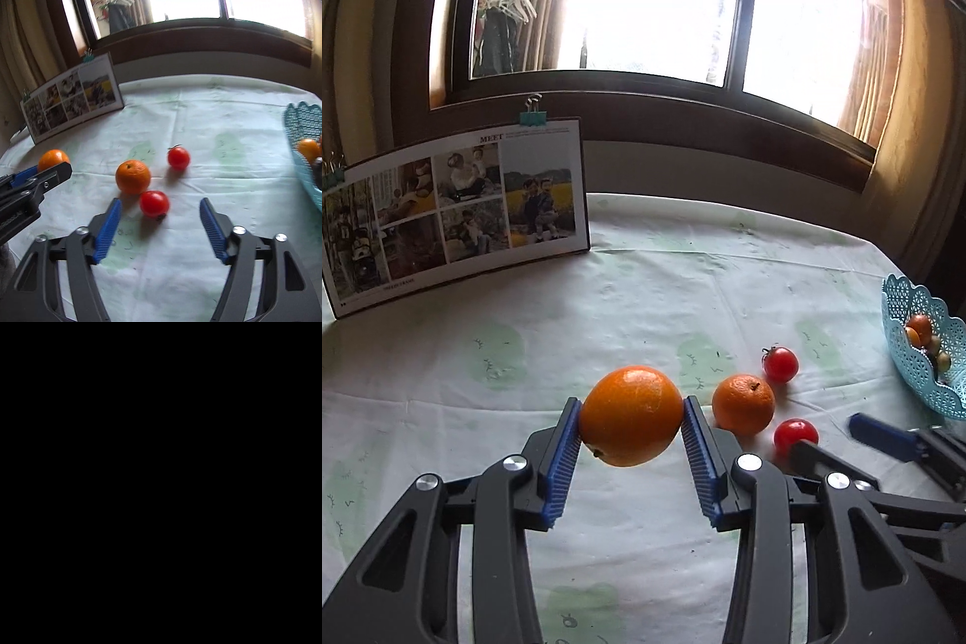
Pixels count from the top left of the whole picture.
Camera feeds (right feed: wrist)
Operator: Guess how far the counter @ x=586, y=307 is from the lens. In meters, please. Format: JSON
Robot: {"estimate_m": 0.251}
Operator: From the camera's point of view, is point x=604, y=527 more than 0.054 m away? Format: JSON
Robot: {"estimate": true}
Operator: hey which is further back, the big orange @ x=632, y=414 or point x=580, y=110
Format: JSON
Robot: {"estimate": "point x=580, y=110"}
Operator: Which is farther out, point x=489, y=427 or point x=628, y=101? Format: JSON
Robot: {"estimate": "point x=628, y=101"}
